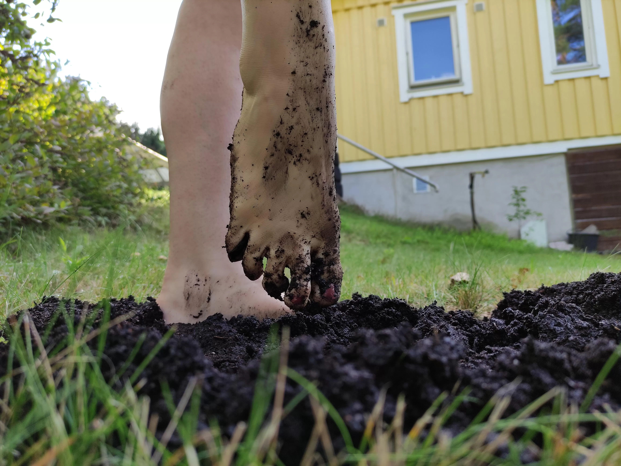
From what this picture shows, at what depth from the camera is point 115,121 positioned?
3.89 metres

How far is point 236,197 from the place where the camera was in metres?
1.03

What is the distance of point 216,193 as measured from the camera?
139 centimetres

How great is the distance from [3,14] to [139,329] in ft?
8.21

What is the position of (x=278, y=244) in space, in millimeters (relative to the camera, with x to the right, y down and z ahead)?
(-73, 27, 1023)

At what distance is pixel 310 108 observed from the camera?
0.94 meters

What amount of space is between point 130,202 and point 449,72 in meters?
4.97

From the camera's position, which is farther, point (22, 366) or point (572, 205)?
point (572, 205)

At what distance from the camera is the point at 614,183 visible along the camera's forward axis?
233 inches

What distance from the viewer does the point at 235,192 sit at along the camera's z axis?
103 centimetres

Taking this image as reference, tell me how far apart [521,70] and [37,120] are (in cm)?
591

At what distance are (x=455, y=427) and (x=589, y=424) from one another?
163 mm

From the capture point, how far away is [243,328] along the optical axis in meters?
1.18

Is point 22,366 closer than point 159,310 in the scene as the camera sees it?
Yes

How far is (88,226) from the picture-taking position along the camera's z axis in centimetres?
315

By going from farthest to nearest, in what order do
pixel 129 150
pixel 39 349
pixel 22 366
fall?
1. pixel 129 150
2. pixel 39 349
3. pixel 22 366

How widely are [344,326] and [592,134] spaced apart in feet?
20.5

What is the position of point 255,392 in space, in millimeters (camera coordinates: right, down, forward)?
(-65, 188, 527)

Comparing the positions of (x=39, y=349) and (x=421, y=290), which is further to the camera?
(x=421, y=290)

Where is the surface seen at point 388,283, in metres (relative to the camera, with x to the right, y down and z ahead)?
(0.34, 0.22, 1.96)

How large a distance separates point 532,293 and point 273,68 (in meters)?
1.04

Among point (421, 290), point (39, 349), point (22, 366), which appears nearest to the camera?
point (22, 366)

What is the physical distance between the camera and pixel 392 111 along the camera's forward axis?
21.3 feet
